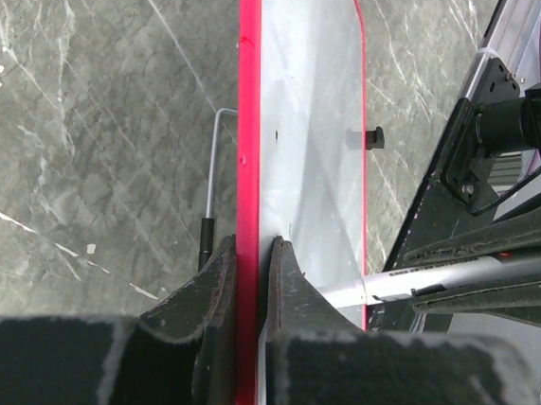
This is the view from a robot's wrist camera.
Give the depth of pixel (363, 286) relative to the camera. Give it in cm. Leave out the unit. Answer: 13.9
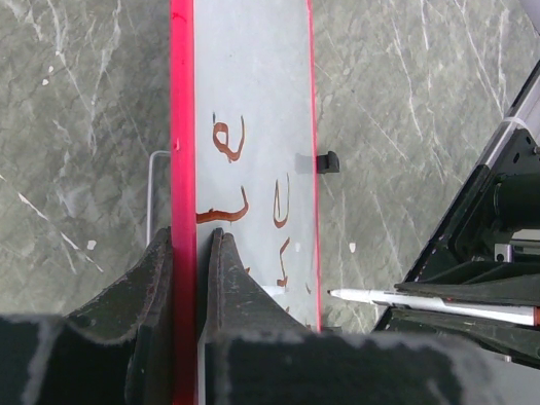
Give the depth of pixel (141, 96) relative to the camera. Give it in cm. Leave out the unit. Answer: 33.5
